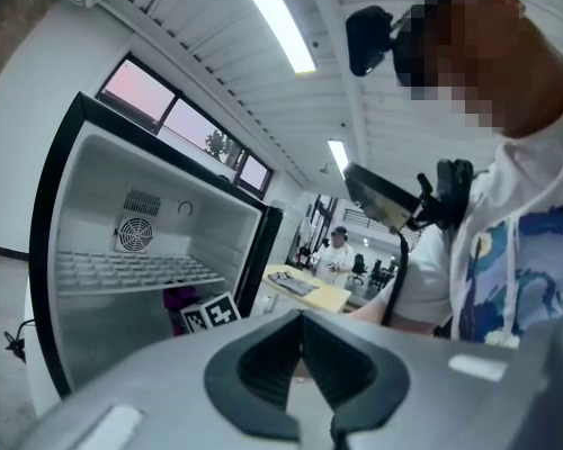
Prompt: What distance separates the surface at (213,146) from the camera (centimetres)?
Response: around 246.1 centimetres

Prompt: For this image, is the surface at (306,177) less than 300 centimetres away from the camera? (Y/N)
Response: N

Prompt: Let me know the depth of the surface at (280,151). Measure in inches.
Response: around 121.9 inches

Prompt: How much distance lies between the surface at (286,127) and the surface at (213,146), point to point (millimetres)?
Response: around 1160 millimetres

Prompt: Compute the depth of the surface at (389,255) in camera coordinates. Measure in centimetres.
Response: around 333.5 centimetres

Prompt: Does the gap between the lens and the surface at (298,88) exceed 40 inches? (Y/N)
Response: Y

